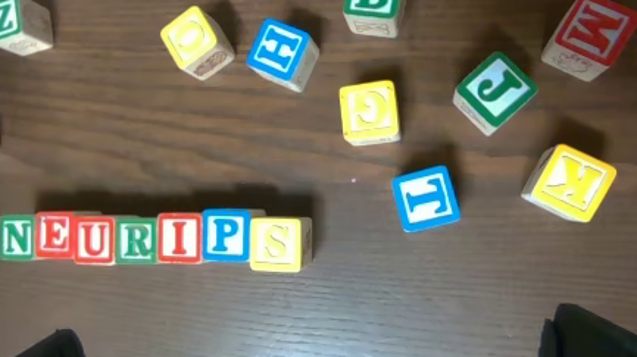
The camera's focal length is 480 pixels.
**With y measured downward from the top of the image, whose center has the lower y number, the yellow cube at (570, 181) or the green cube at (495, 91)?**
the green cube

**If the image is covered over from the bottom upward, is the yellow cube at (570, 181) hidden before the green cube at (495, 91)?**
yes

